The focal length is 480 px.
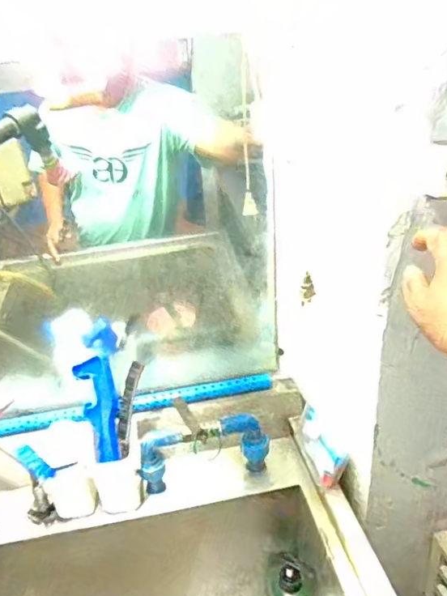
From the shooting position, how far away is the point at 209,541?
3.455ft

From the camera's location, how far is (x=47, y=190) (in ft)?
4.628

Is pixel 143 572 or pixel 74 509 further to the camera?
pixel 143 572

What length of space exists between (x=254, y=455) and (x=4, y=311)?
876 millimetres

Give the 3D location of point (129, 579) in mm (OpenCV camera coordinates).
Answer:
(-204, 606, 1019)

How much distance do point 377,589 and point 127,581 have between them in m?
0.649

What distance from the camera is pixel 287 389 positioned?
0.841 m

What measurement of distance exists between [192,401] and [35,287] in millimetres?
760

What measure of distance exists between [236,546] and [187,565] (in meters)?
0.115

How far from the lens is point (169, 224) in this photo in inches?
59.64

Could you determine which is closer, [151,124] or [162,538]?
[162,538]

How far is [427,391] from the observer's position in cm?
66.1

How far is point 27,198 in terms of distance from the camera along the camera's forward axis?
2.459m

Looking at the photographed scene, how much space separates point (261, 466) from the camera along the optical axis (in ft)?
2.546

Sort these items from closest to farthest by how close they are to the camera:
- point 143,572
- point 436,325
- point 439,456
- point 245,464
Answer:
point 436,325, point 439,456, point 245,464, point 143,572

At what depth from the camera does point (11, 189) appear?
2.334 meters

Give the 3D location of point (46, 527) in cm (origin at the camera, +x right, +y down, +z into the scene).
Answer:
(-27.0, 34.8, 70.8)

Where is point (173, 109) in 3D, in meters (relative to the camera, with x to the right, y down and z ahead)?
(-0.140, -0.516, 1.298)

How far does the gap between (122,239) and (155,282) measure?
0.804 m

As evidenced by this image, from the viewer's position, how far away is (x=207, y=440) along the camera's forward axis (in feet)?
2.329

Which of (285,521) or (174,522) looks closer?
(285,521)

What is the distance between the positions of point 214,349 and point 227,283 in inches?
6.00

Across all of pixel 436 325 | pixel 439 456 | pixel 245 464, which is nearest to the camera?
pixel 436 325
